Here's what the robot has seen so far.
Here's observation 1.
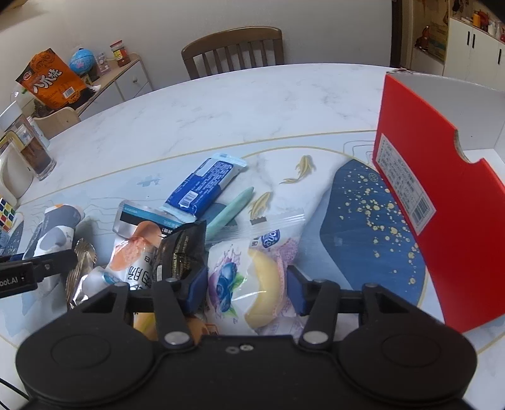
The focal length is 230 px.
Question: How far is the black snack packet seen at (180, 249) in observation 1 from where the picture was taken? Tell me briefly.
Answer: Estimated at 16.6 centimetres.

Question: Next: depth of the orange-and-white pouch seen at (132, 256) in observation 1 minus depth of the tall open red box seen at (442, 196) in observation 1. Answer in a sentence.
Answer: The orange-and-white pouch seen at (132, 256) in observation 1 is farther by 5.7 centimetres.

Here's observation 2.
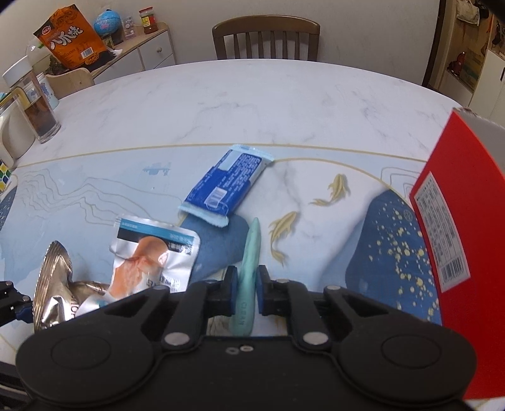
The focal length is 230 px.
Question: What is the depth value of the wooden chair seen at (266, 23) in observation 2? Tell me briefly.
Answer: Around 72.9 centimetres.

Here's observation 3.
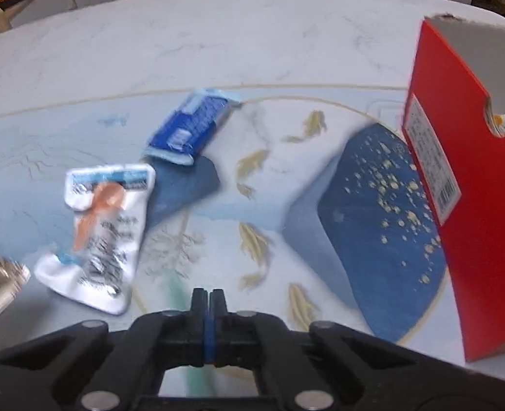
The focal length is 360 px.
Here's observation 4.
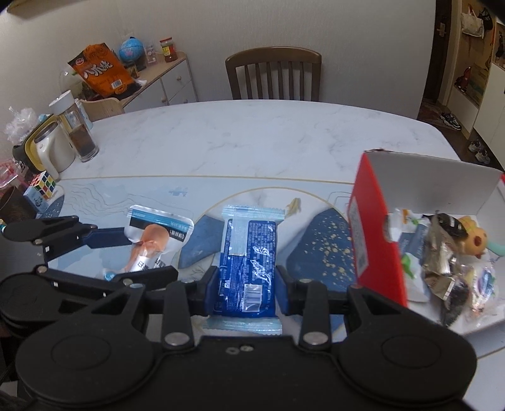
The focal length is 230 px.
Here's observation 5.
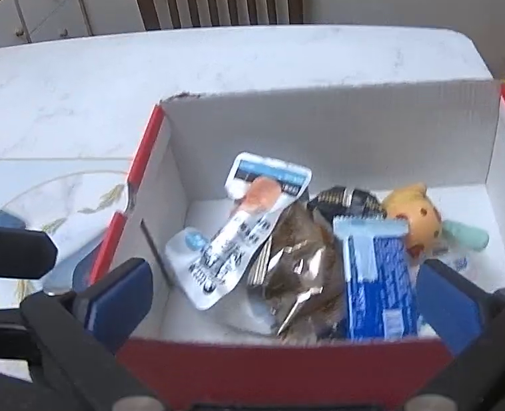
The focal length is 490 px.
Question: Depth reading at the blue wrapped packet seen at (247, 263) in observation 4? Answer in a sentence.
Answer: The depth is 14.9 centimetres.

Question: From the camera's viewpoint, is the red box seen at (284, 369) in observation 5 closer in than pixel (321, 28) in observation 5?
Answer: yep

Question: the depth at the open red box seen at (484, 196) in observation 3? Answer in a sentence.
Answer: Its depth is about 17.5 centimetres.

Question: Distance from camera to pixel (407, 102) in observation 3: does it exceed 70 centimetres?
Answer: nope

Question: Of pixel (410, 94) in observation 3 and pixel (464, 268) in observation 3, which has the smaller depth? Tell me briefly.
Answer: Closer: pixel (464, 268) in observation 3

